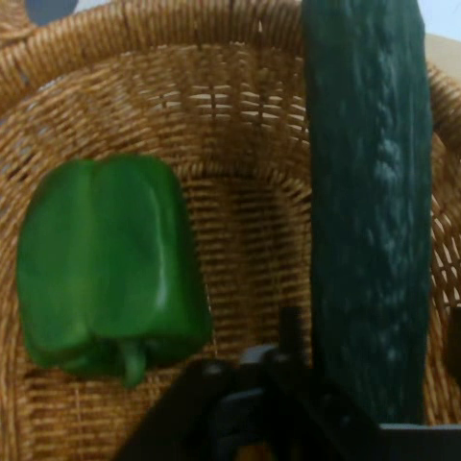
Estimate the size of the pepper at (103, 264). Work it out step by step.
Real span ≈ 9.1 cm
Edge pixels: (80, 159), (130, 386)
Span in pixels = √((130 - 80)² + (386 - 159)²) = 232 px
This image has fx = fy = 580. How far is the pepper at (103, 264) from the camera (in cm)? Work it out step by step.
Depth = focal length × real span / span in pixels = 580 × 9.1 / 232 = 22.8 cm
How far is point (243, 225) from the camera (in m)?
0.270
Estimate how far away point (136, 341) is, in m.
0.210
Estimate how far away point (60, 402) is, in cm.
25.9
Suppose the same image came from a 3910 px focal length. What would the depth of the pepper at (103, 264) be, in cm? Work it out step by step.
Depth = focal length × real span / span in pixels = 3910 × 9.1 / 232 = 153.4 cm
